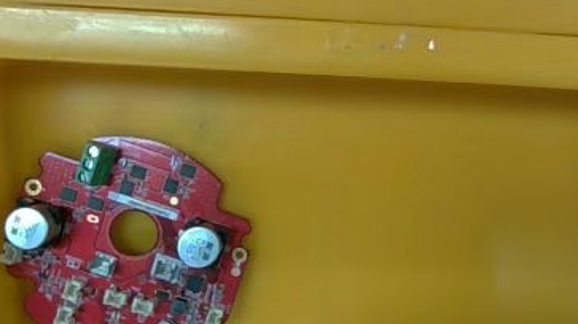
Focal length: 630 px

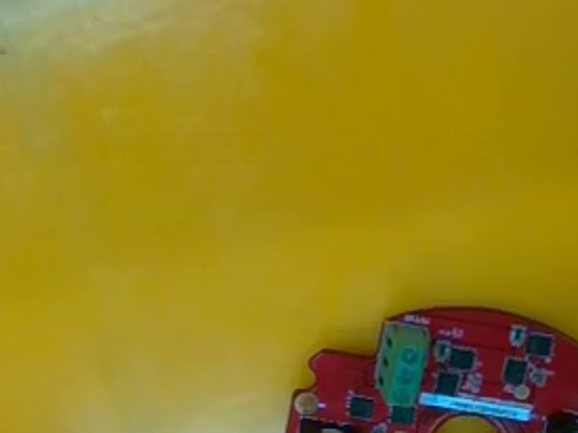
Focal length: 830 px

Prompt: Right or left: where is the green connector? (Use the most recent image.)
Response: right

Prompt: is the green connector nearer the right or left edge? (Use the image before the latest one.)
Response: left

